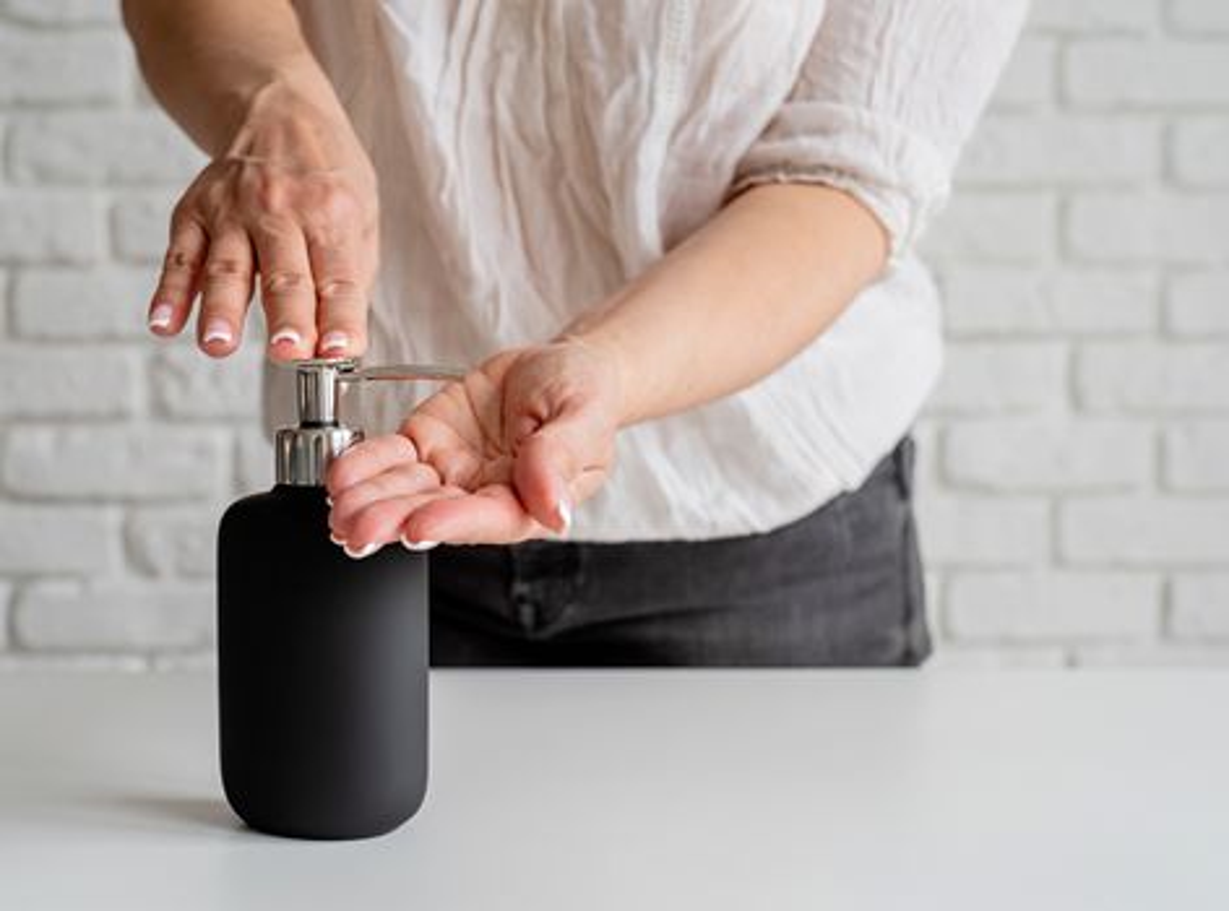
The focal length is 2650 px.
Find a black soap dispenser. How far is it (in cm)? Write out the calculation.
Location: (318, 641)
Endpoints: (313, 360), (324, 834)
Apparent size = √((324 - 313)² + (834 - 360)²) = 474 px
Real size ≈ 18.3 cm
Depth = focal length × real size / apparent size = 2650 × 18.3 / 474 = 102.3 cm
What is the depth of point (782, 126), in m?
1.35
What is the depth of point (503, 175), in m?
1.35
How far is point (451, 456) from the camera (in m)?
1.06
